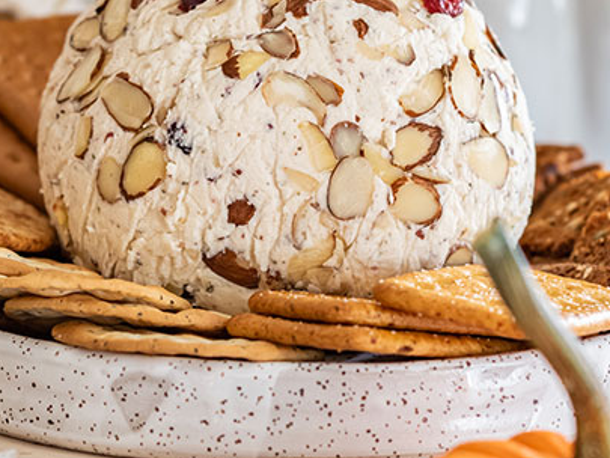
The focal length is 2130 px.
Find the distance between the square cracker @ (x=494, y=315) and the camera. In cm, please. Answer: about 42.6 centimetres
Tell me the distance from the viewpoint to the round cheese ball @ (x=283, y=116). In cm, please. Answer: about 46.5 centimetres
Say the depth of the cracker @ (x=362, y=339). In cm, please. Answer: about 42.7 centimetres
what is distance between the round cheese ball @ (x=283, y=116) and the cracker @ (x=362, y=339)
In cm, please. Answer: about 6.0 centimetres
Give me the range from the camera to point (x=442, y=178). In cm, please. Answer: about 47.1 centimetres
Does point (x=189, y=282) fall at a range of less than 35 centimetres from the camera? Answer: no
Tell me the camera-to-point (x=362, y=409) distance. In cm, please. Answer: about 43.5 centimetres
